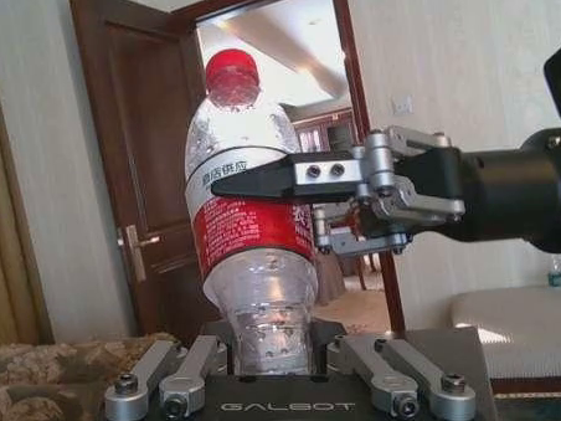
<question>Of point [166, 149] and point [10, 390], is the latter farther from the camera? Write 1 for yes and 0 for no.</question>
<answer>0</answer>
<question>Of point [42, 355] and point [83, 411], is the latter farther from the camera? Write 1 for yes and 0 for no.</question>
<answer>0</answer>
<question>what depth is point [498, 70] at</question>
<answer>It's 226 cm away.</answer>
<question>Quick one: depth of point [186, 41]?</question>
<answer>258 cm, roughly.</answer>
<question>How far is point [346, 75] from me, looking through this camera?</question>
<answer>245 cm, roughly.</answer>
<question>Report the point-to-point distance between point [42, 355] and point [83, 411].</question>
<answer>The distance is about 33 cm.</answer>
